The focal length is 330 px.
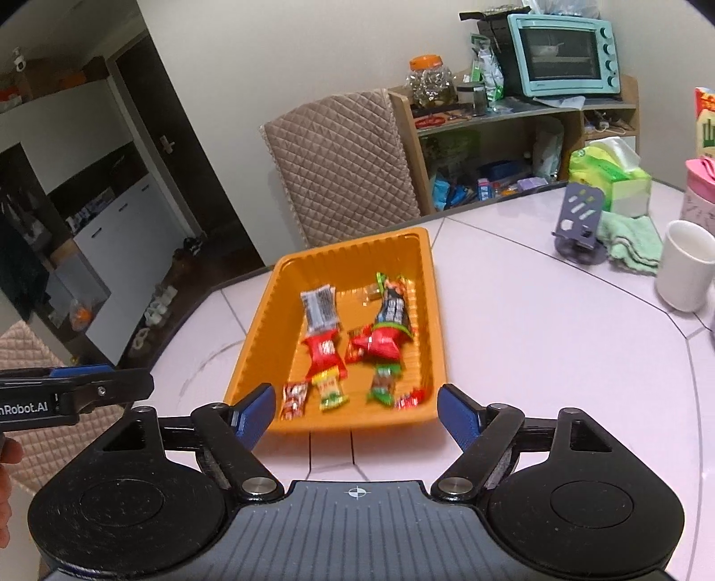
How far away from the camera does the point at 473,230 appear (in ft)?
1.640

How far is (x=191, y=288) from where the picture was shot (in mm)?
2343

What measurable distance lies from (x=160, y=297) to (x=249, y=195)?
1433 mm

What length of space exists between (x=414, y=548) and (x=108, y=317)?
241.4 centimetres

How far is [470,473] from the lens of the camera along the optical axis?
0.061 metres

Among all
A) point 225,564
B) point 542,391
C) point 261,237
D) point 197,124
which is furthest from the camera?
point 261,237

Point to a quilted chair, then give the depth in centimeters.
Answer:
(340, 179), 105.7 centimeters

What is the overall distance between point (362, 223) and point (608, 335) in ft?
3.152

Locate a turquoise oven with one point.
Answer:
(563, 54)

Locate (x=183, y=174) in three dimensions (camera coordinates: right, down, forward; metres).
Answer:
(-1.622, -1.252, 2.638)

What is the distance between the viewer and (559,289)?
0.359 meters

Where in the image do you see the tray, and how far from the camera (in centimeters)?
(264,309), 40.0 centimeters

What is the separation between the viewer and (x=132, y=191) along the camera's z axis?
7.143ft

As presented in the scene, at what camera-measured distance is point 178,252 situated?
104.55 inches

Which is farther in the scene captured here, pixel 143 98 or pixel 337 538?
pixel 143 98

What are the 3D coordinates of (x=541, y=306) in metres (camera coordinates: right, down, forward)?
(0.218, -0.003, 0.352)

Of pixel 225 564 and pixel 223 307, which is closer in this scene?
pixel 225 564

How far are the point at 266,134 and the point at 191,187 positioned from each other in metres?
2.241

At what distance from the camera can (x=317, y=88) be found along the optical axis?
103.5 centimetres

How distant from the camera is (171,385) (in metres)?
0.454
